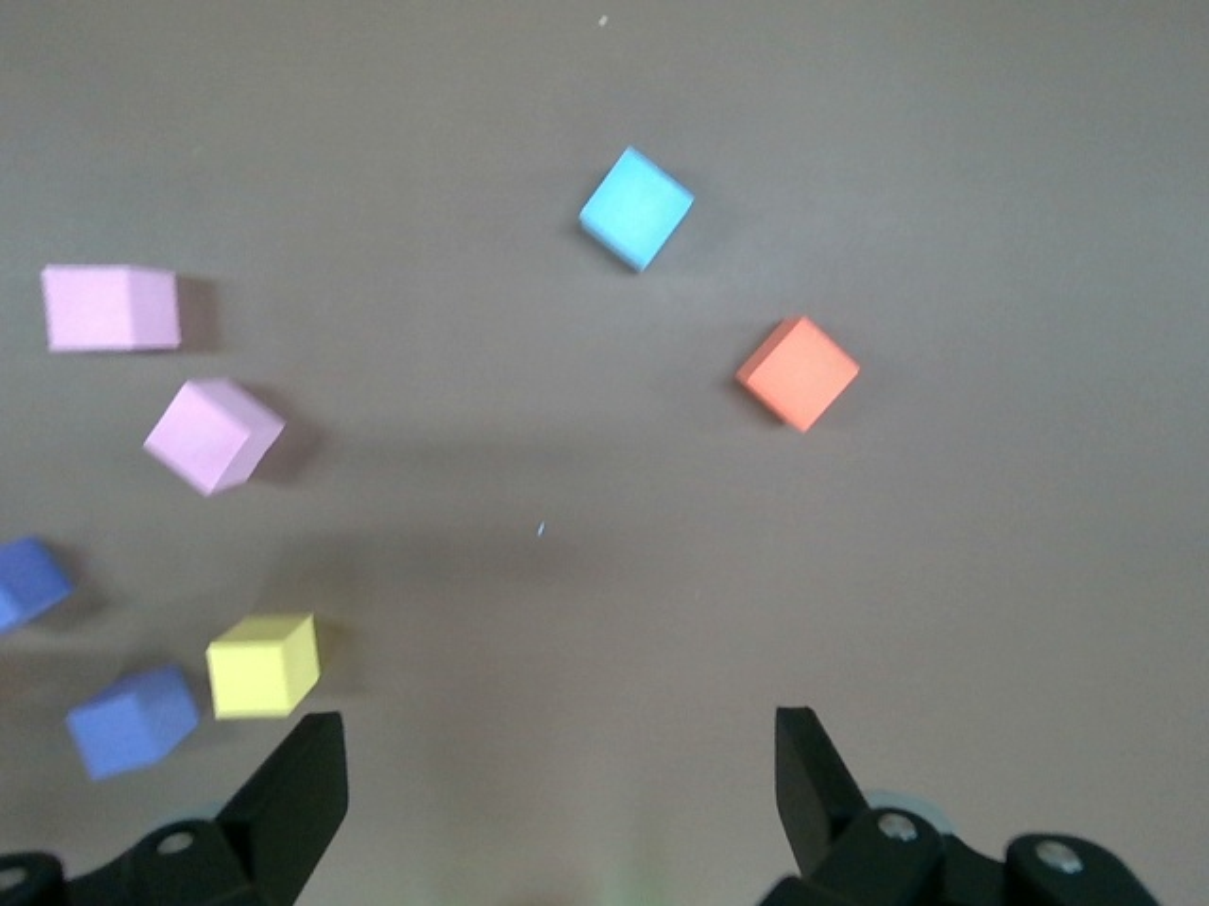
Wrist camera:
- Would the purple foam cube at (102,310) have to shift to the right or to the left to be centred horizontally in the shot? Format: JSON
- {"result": "right"}
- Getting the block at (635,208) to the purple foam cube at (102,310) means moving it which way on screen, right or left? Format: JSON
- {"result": "left"}
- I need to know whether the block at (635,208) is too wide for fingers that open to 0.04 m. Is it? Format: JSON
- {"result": true}
